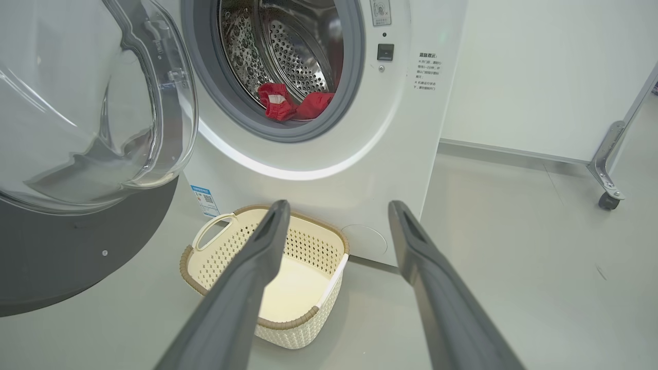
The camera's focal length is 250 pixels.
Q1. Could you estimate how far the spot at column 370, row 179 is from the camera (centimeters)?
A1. 45.4 centimeters

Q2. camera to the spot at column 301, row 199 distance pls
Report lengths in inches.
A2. 21.4 inches

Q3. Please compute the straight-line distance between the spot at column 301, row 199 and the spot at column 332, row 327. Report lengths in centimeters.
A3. 27.1 centimeters

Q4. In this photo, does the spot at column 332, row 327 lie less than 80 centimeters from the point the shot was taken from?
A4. yes

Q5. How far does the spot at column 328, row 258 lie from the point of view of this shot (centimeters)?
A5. 56.3 centimeters

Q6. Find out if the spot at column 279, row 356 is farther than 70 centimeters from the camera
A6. no

